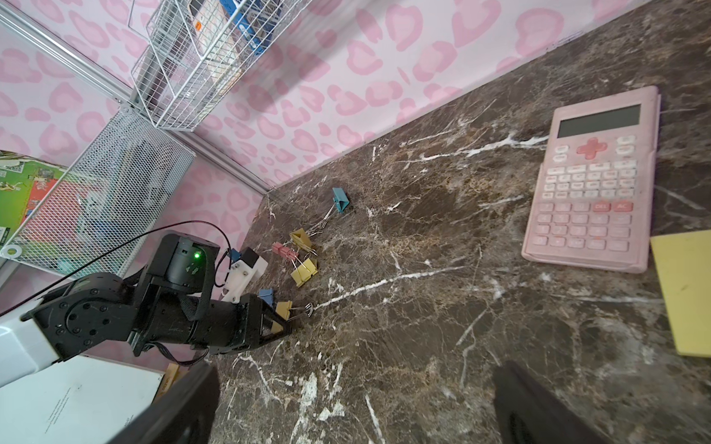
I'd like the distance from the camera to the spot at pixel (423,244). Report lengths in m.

Roughly 0.371 metres from the viewpoint.

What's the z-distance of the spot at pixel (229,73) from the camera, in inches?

Around 16.3 inches.

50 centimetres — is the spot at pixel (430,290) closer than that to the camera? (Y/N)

Y

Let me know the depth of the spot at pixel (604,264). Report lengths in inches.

Roughly 8.9 inches.

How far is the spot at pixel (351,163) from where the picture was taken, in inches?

Looks like 23.8 inches.

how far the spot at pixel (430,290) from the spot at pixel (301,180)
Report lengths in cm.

Around 50.7 centimetres, point to point.

